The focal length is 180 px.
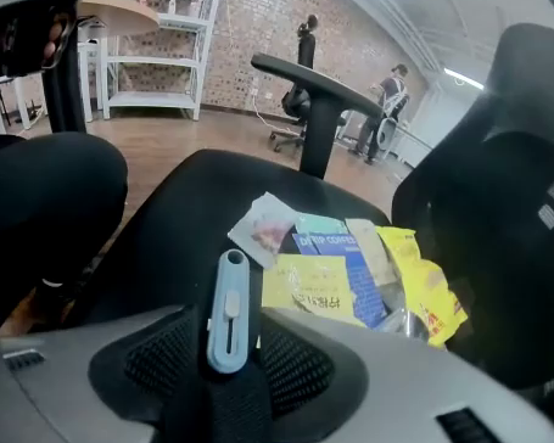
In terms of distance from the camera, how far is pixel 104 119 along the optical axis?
3.614 ft

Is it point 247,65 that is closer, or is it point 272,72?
point 272,72

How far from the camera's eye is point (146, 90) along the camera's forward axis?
1525 mm

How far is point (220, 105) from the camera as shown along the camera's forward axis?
216.6cm

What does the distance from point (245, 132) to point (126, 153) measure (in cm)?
125.8

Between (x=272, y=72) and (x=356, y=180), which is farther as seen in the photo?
(x=356, y=180)

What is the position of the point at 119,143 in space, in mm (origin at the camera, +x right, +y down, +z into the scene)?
(-1109, -580, 947)

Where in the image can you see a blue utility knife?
(230, 312)

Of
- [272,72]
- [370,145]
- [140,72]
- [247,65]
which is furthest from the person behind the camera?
[370,145]

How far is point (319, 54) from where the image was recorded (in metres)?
2.193

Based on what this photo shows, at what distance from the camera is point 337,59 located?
7.722 ft

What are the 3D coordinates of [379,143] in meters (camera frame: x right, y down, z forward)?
(1.547, -1.117, 2.532)

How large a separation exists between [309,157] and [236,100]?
249.1cm

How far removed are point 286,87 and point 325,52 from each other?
2.782ft

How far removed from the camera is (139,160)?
0.897 m

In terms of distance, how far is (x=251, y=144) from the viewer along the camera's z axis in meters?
1.631

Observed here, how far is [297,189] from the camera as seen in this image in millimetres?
313

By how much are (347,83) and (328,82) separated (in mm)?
3490
